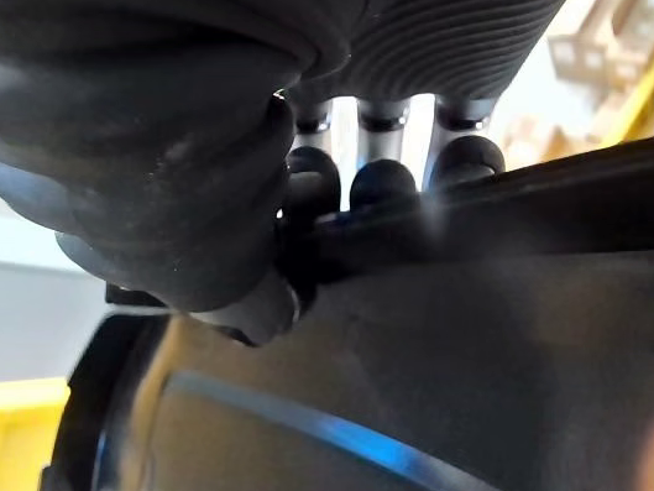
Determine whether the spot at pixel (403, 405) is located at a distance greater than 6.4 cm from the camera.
yep
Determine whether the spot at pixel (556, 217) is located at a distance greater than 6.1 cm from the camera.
yep
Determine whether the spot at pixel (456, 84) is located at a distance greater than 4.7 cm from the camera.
yep
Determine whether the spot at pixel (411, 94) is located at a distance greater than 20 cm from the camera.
nope
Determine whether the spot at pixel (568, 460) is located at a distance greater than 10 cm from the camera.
nope
